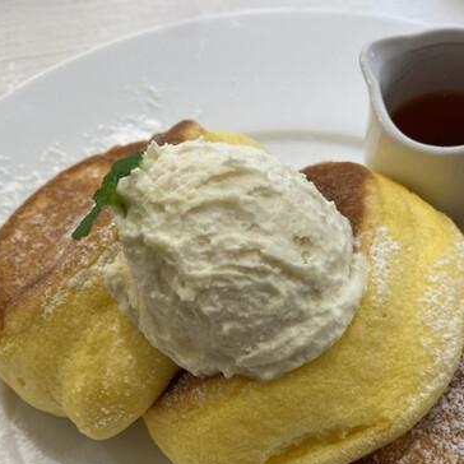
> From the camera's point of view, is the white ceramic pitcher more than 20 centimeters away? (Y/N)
Y.
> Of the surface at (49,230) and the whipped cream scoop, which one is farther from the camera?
surface at (49,230)
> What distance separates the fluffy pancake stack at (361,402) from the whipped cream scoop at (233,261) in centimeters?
5.1
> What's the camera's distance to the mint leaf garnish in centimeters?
27.4
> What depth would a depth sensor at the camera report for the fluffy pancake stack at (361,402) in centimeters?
28.5
